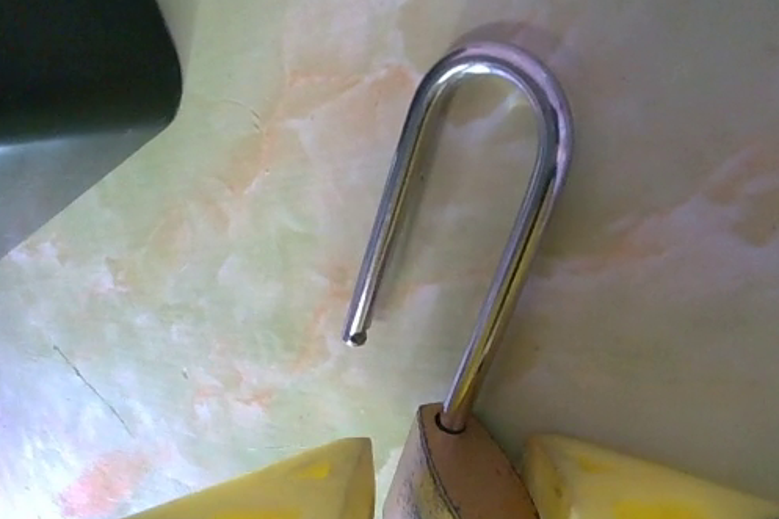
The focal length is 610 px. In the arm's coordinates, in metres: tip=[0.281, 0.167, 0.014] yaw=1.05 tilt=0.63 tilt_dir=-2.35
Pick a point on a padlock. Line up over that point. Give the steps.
Padlock: at (444, 513)
Going straight down, the gripper lands at: (456, 462)
Offset right in the image ≈ 0.006 m
Offset up in the image ≈ 0.002 m
Image right, in the arm's axes = (cos(yaw), sin(yaw)) = (cos(1.05), sin(1.05)) = (0.498, 0.867)
Image up, in the arm's axes = (-sin(yaw), cos(yaw)) = (-0.867, 0.498)
Move = offset right · image right + offset up · image up = 0.006 · (0.498, 0.867) + 0.002 · (-0.867, 0.498) = (0.001, 0.006) m
Target = tip + move = (0.281, 0.167) + (0.001, 0.006) = (0.282, 0.173) m
Length of the move = √(0.001² + 0.006²) = 0.006 m
Lined up before the move (within 0.02 m)? 0.006 < 0.02, so yes
